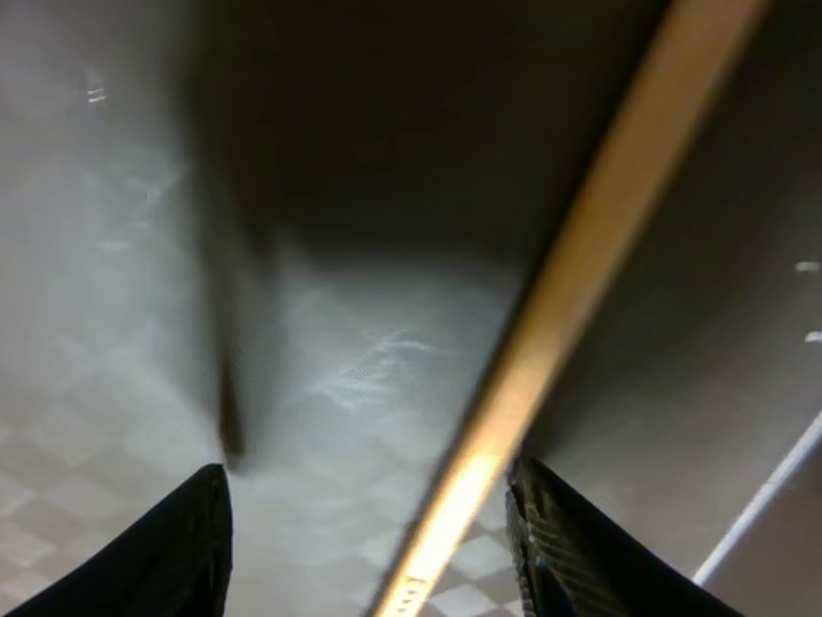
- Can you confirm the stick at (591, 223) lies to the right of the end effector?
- yep
